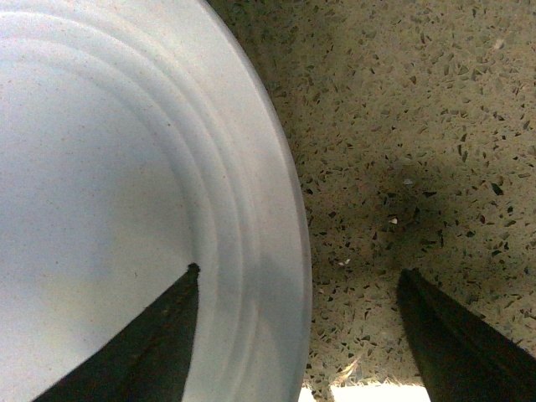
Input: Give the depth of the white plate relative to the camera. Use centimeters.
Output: Approximately 11.4cm.
